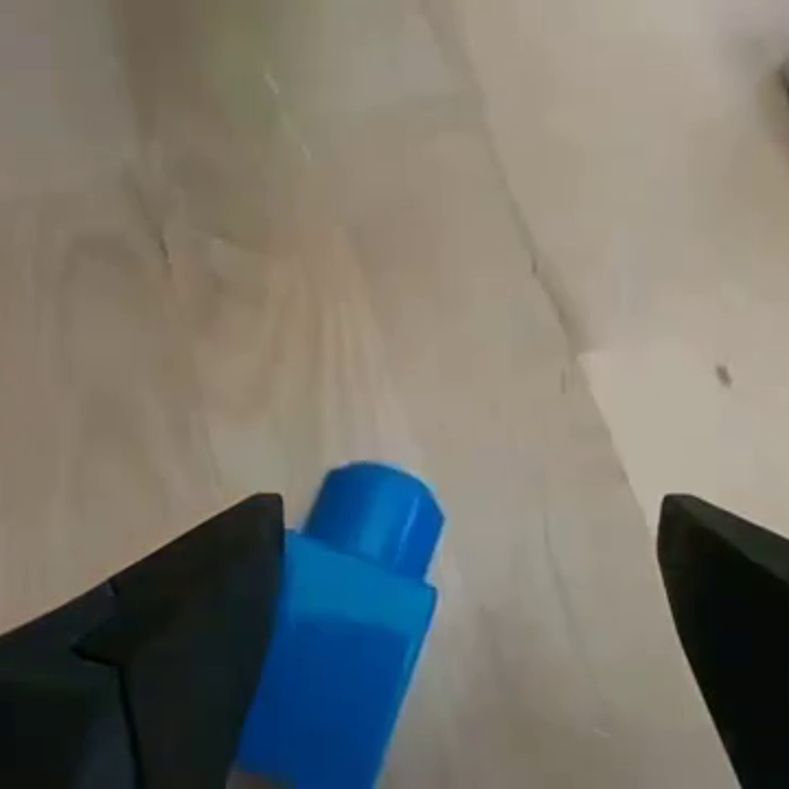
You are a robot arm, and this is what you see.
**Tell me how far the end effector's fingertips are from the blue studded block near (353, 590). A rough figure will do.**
Roughly 3 cm.

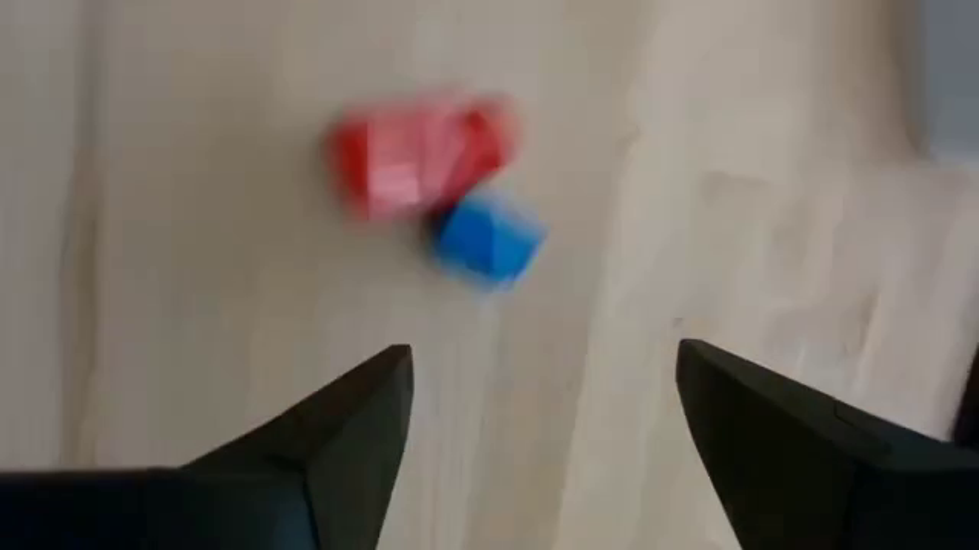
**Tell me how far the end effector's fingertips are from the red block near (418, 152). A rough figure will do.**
Roughly 8 cm.

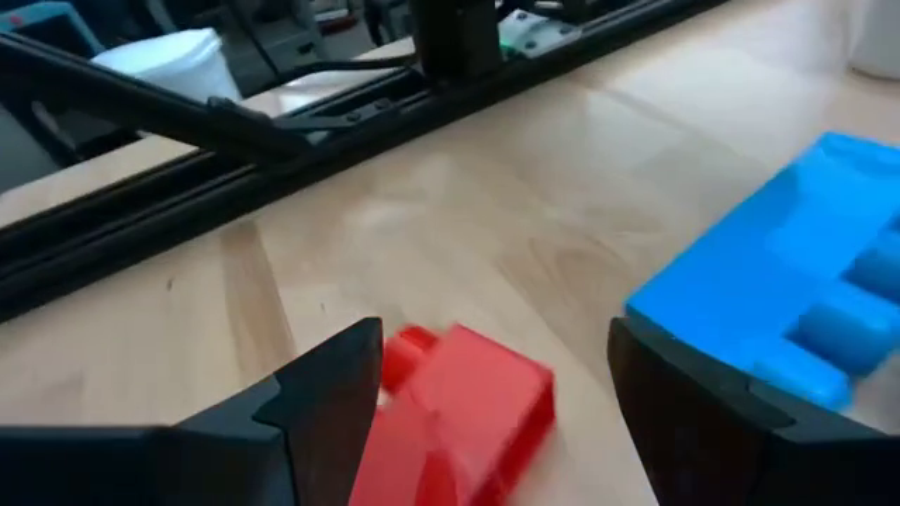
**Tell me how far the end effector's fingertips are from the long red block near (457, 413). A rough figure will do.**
Roughly 4 cm.

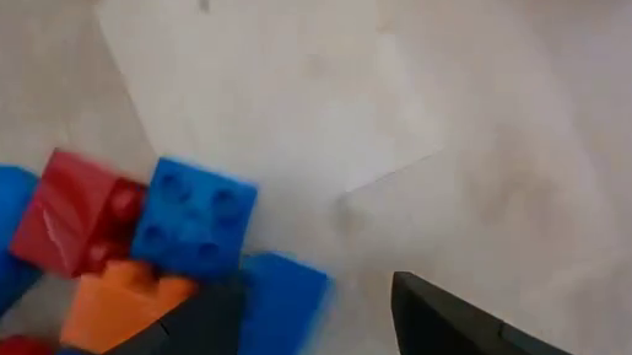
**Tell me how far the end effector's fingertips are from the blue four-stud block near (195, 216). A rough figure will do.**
Roughly 4 cm.

